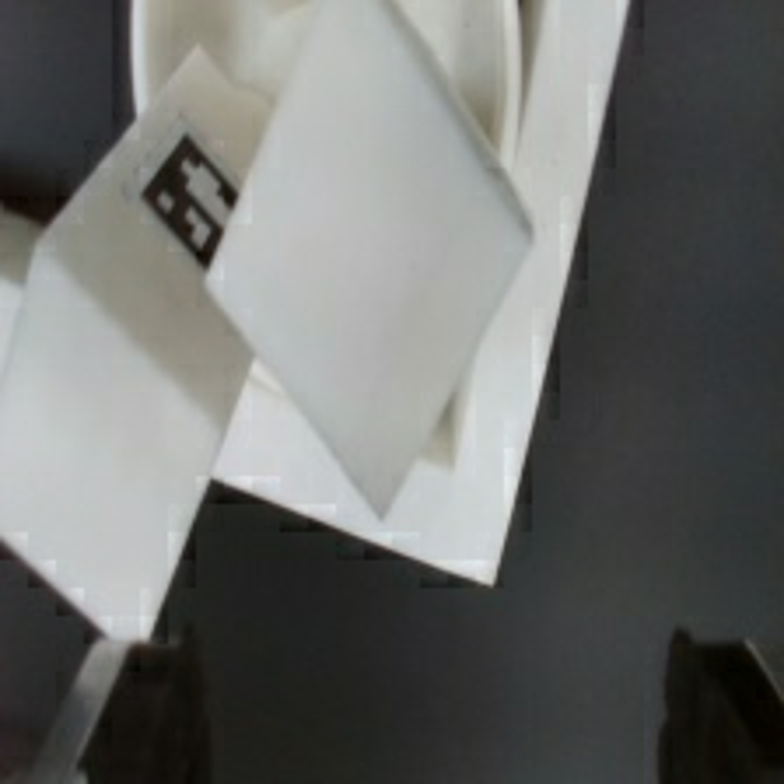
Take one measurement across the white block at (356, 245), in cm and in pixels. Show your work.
Real size ≈ 3.8 cm
Endpoints: (243, 199), (495, 303)
Apparent size = sqrt((495 - 243)^2 + (303 - 199)^2) = 273 px
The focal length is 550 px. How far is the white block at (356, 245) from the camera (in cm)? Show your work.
Depth = focal length * real size / apparent size = 550 * 3.8 / 273 = 7.7 cm
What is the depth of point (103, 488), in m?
0.10
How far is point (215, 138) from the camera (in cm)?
13.2
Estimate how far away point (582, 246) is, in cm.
18.5
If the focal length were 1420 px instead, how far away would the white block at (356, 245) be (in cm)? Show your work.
Depth = focal length * real size / apparent size = 1420 * 3.8 / 273 = 19.8 cm
